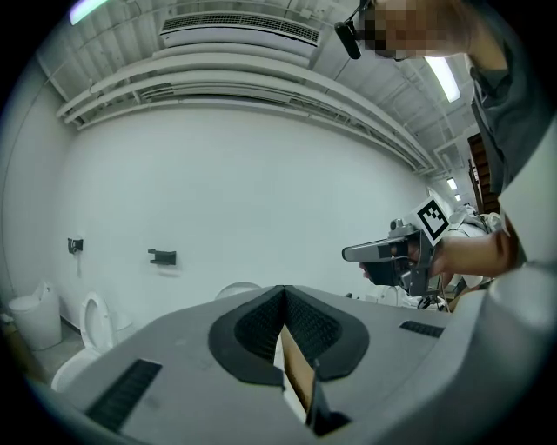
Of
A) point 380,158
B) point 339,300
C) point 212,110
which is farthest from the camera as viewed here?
point 380,158

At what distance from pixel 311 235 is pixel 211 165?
940 millimetres

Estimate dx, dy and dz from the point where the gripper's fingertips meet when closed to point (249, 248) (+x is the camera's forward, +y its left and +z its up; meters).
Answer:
(0.769, 0.217, -0.127)

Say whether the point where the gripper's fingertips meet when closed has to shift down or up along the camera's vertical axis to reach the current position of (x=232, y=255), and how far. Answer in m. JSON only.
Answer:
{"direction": "down", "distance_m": 0.170}

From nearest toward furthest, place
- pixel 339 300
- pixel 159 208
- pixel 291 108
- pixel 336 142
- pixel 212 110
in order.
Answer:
pixel 339 300 < pixel 159 208 < pixel 212 110 < pixel 291 108 < pixel 336 142

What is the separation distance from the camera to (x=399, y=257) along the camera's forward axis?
16.3 centimetres

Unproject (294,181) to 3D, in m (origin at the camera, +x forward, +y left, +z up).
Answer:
(1.064, -0.122, 0.341)

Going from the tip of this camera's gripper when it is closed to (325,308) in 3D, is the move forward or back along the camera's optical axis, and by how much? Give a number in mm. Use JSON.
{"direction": "back", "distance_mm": 47}

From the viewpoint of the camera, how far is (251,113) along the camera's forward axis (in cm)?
106.9

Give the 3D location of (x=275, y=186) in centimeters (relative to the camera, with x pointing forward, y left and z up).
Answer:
(100.6, 3.5, 27.9)

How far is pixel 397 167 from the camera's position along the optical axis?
1739mm

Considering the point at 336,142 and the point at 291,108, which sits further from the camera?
the point at 336,142

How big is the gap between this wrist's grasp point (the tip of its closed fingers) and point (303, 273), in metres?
0.925

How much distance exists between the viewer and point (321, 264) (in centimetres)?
100.9

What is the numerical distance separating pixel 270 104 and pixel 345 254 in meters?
1.472

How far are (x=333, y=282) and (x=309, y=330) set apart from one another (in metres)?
1.137

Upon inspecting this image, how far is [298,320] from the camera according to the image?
7.8 centimetres

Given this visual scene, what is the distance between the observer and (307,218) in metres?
1.040

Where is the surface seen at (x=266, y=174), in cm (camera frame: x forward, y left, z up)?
(100.3, 10.4, 37.9)

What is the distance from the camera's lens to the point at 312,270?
38.56 inches

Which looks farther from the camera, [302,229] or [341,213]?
[341,213]

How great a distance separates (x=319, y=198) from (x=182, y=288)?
1257mm

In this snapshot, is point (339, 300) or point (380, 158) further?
point (380, 158)

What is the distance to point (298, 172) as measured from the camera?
1.088 meters

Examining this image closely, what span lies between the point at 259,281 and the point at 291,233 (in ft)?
1.367

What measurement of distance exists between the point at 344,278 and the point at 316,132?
1.513 metres

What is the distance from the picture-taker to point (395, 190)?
1564 mm
